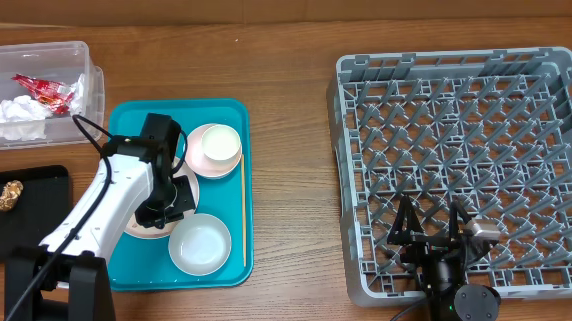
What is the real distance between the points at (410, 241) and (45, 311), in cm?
50.3
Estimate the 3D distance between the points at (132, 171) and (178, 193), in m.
0.22
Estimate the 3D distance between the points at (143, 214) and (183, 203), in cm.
6.9
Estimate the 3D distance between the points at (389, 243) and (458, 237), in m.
0.12
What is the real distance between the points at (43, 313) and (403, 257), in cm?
51.5
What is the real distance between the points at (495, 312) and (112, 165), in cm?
51.9
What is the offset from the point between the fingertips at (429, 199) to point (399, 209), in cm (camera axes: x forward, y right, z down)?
-1.3, -5.3, 1.6
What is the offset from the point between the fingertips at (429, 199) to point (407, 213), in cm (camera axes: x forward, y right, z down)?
-4.1, -5.0, 2.0
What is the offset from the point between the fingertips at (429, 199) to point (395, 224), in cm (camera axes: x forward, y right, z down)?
-1.7, -6.1, 3.9
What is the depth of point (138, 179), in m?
0.57
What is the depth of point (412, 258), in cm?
70.1
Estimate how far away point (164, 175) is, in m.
0.64
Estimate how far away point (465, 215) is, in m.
0.73
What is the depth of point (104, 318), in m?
0.46
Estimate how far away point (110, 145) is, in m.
0.60
